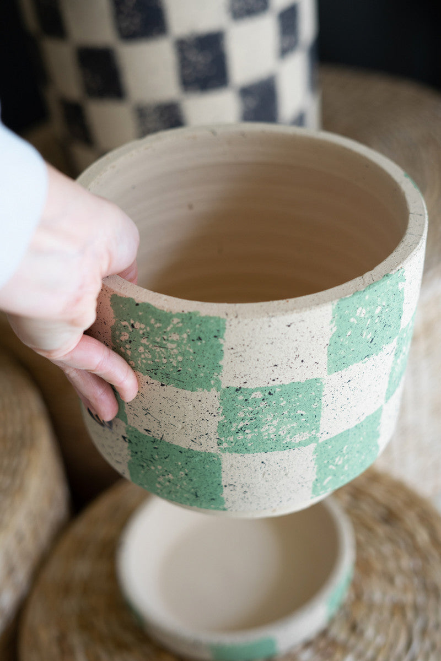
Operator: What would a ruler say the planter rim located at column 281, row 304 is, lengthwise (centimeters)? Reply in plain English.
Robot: Maybe 17.5cm.
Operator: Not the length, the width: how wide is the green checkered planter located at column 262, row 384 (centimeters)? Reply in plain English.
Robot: About 16.7cm.
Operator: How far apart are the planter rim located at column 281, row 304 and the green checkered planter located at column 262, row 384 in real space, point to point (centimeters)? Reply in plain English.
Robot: They're about 4.0cm apart.
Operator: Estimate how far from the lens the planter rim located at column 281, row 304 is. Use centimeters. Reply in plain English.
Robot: About 43.5cm from the camera.
